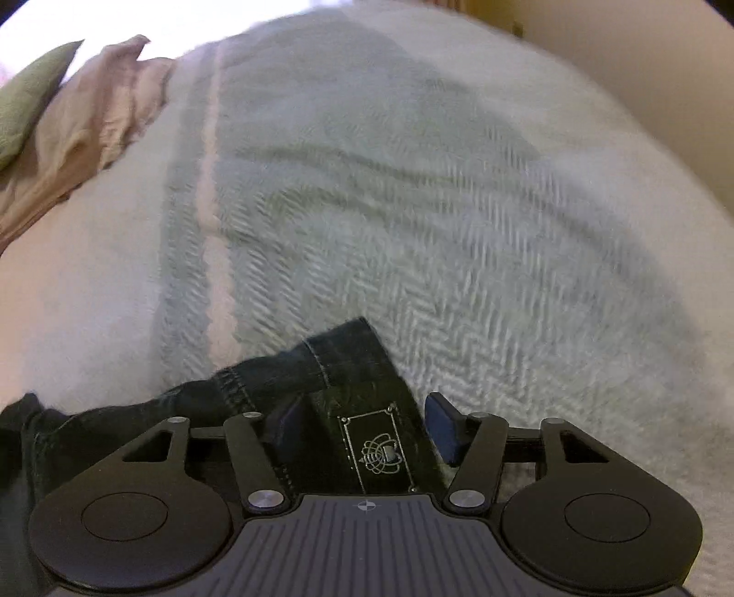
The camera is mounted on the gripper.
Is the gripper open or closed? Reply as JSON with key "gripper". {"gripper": "open"}
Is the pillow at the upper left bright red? No, the pillow at the upper left is green.
How far apart are the herringbone blanket near (458, 229) and the spot at pixel (368, 188) in real space, point to point, in millimetres? 78 millimetres
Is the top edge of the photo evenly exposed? No, the upper left of the top edge is overexposed and washed out to white.
Please report the distance between the lens and the spot at pixel (325, 470). Measure in millimetres. 136 millimetres
